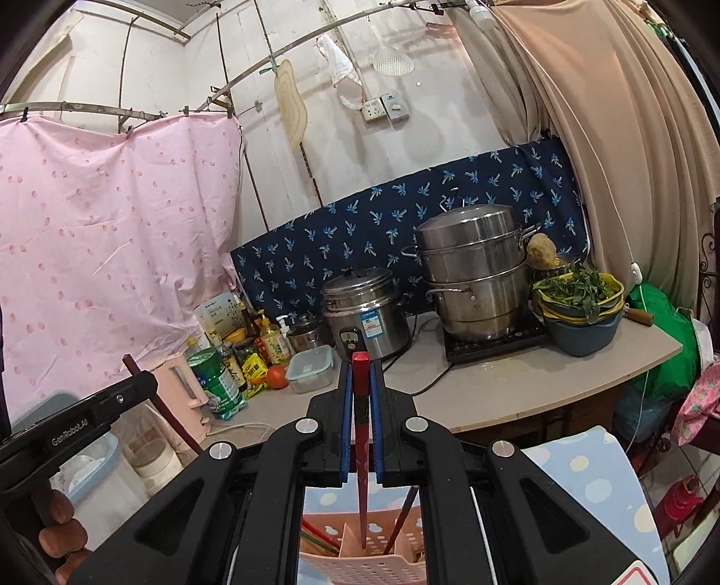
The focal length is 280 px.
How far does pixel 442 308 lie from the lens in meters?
0.706

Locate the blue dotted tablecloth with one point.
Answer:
(581, 473)

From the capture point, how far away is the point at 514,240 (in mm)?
576

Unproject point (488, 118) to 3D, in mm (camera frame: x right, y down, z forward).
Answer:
(510, -745, 862)

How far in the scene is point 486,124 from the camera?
873mm

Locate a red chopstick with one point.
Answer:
(361, 432)

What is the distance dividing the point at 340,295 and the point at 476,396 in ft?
1.515

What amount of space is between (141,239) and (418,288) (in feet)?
3.436

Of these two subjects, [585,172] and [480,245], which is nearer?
[480,245]

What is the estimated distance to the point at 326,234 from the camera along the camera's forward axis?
1.033 metres

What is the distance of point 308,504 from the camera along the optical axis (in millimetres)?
428

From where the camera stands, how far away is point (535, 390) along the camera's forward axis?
478 millimetres

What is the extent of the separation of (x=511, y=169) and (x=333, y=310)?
79.1cm

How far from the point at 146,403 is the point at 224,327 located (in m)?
0.564

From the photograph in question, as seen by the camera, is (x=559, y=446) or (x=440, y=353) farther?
(x=440, y=353)

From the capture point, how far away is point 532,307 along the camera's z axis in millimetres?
691

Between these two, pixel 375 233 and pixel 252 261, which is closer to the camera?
pixel 375 233

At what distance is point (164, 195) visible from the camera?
0.806 meters

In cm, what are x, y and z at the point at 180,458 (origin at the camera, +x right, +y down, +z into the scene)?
(-47.7, 41.0, 53.0)
